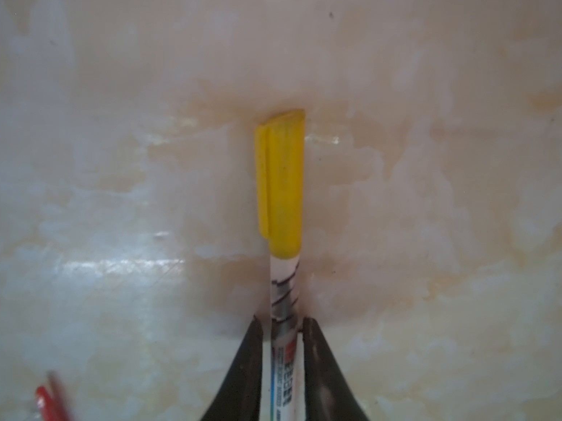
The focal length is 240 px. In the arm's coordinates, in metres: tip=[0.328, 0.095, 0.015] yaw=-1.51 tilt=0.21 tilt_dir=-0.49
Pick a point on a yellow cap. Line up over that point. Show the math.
Yellow cap: at (287, 200)
Going straight down, the gripper lands at: (279, 331)
Error right in the image ≈ 0.002 m
Error up in the image ≈ 0.052 m
Image right, in the arm's axes = (cos(yaw), sin(yaw)) = (cos(-1.51), sin(-1.51)) = (0.061, -0.998)
Image up, in the arm's axes = (-sin(yaw), cos(yaw)) = (0.998, 0.061)
Move = error right × image right + error up × image up = 0.002 × (0.061, -0.998) + 0.052 × (0.998, 0.061) = (0.052, 0.001) m
Goal = tip + move = (0.328, 0.095) + (0.052, 0.001) = (0.380, 0.096) m
Length of the move = √(0.052² + 0.001²) = 0.052 m
Already lined up (within 0.02 m)? 0.052 ≥ 0.02, so no
